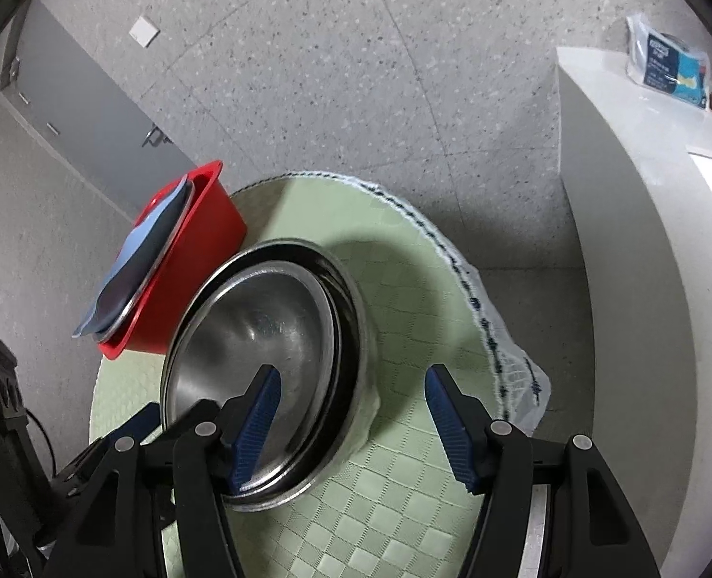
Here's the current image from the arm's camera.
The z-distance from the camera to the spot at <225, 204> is 0.260 meters.
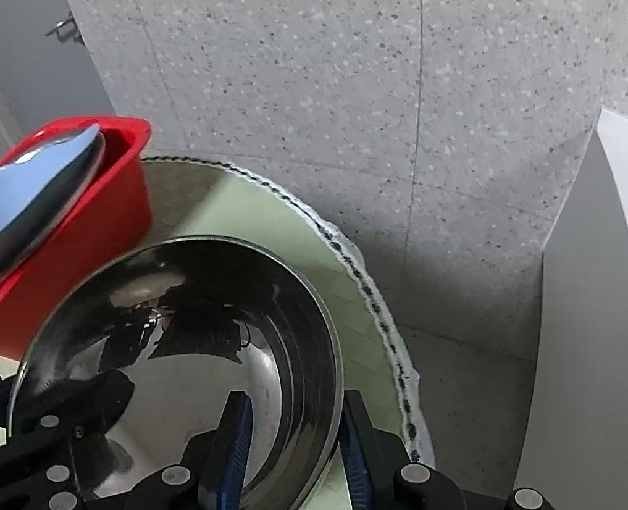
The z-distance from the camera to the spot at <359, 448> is 0.086 meters.
